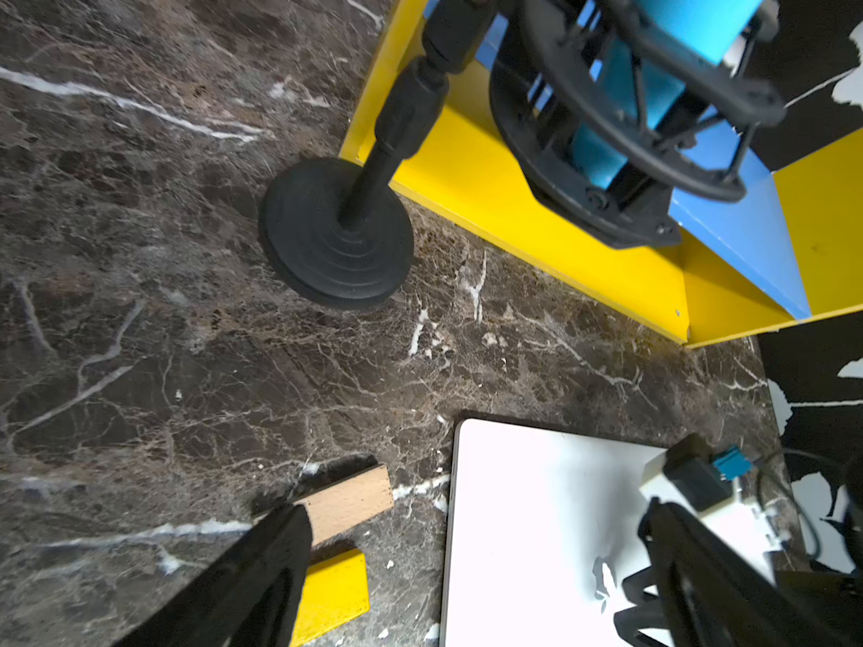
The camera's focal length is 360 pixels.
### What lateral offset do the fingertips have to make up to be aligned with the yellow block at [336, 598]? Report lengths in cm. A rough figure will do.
8 centimeters to the left

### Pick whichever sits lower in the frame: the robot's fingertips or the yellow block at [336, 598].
the yellow block at [336, 598]

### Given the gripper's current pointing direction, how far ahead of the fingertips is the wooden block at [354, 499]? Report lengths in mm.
about 85 millimeters

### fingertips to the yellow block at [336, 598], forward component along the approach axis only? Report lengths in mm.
about 50 millimeters

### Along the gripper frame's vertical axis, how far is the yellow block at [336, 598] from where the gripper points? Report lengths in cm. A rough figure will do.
13 centimeters down

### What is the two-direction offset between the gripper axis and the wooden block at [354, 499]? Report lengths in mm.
73 millimeters to the left / 104 millimeters down

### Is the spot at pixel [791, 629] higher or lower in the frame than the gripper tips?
lower

